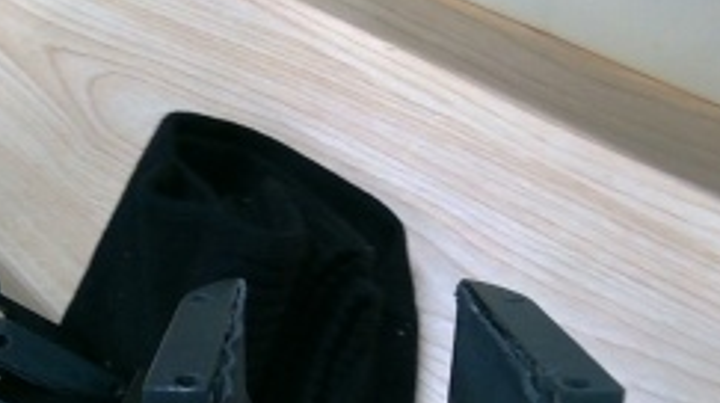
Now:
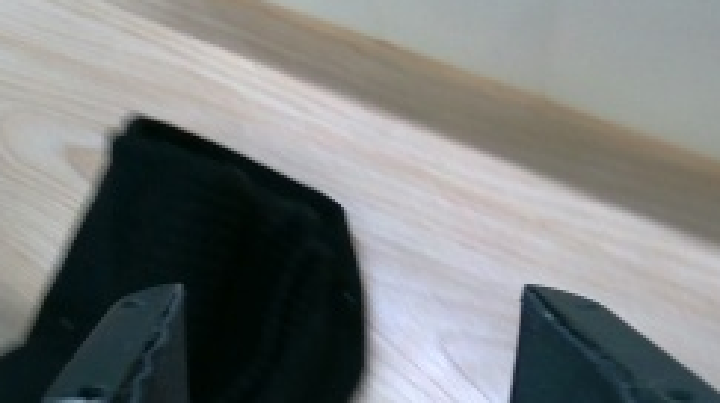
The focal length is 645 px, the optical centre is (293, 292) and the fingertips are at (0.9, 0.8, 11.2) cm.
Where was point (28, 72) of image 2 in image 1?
[124, 32]
